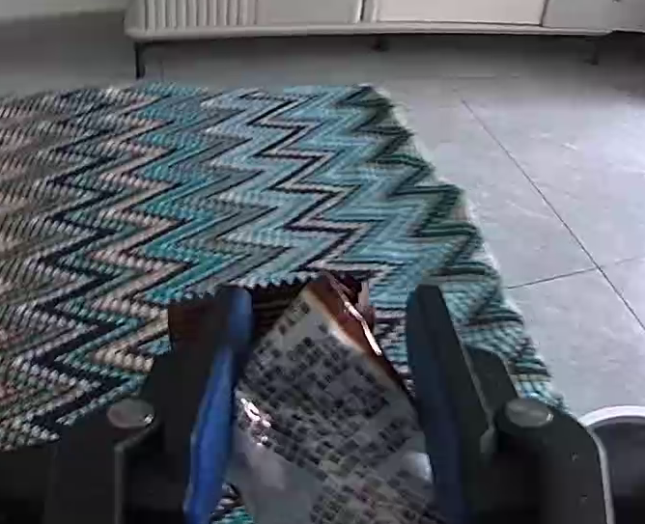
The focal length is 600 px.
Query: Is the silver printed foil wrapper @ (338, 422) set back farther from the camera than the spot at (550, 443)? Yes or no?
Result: Yes.
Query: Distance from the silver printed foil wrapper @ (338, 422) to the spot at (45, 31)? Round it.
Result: 185 cm.
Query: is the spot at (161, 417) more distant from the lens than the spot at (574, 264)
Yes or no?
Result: No.
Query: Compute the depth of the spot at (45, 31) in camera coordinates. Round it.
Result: 158 cm.
